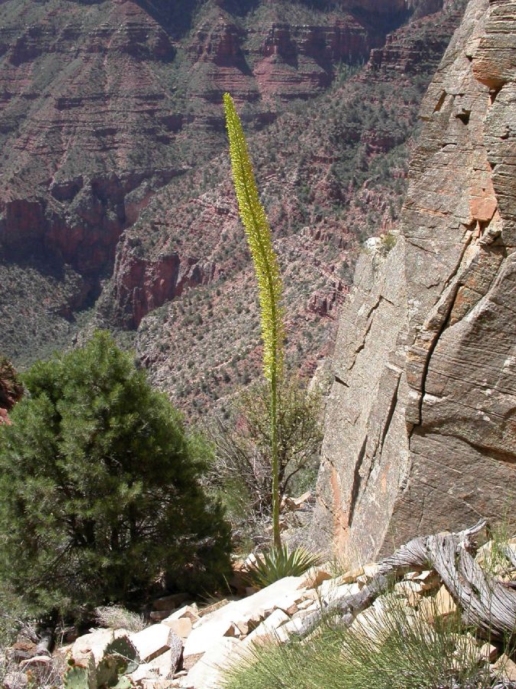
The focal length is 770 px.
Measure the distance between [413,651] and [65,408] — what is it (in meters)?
5.63

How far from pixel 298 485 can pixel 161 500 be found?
5.45 meters

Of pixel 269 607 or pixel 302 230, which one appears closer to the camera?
pixel 269 607

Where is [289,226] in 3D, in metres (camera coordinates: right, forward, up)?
(1.77, 43.16, 6.60)

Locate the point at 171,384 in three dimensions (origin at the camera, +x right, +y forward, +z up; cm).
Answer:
(-423, 3769, -196)

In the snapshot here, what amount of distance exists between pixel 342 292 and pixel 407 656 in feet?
92.6

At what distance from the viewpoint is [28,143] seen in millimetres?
79500

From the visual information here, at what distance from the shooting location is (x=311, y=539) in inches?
336

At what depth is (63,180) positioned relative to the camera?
75.9 m

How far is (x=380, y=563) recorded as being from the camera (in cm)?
576

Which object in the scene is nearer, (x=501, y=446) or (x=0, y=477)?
(x=501, y=446)

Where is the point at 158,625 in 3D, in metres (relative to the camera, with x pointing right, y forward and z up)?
(-0.92, 7.15, -2.60)

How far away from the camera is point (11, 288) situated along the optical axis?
64.4 metres

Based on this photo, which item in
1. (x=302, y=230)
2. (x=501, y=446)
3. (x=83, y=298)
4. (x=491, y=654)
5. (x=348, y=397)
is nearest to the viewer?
(x=491, y=654)

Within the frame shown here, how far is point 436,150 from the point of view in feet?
20.6

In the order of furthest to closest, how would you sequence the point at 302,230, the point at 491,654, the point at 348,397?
the point at 302,230, the point at 348,397, the point at 491,654

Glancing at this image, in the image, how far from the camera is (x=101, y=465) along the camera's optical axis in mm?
8539

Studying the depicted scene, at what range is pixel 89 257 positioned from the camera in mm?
77125

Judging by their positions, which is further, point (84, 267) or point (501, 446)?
point (84, 267)

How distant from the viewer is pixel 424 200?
6.38 metres

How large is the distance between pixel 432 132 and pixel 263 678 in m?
4.36

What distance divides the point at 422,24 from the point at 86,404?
5359cm

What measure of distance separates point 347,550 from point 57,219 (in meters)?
71.2
